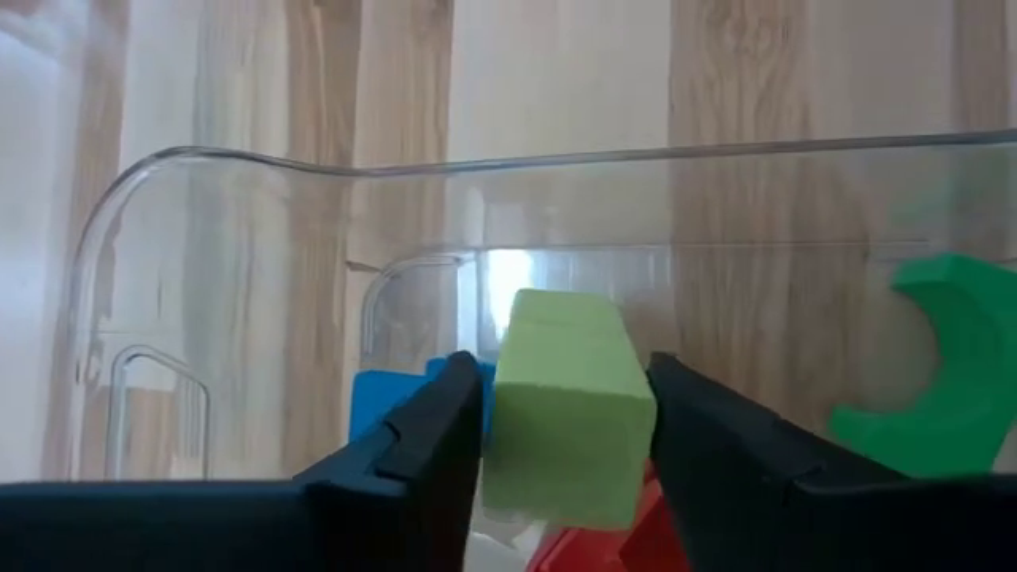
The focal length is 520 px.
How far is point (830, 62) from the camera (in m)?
0.18
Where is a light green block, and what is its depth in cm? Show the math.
Pixel: (568, 404)
Edge pixels: (496, 397), (655, 422)
Apparent size = √((655 - 496)² + (422 - 397)²) = 161 px
Physical size ≈ 2.8 cm
Depth = focal length × physical size / apparent size = 520 × 2.8 / 161 = 9.0 cm
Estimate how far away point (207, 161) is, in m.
0.24
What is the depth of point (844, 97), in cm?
17.4
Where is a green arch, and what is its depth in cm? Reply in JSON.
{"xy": [943, 375], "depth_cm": 15.9}
